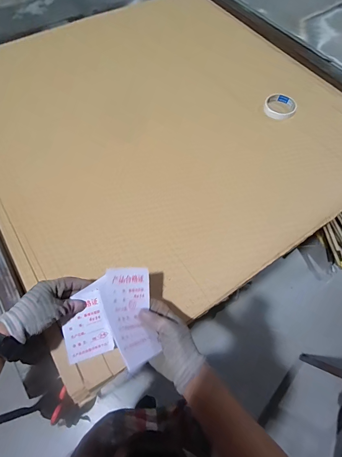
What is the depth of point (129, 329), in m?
0.408
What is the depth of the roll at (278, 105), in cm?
78.7
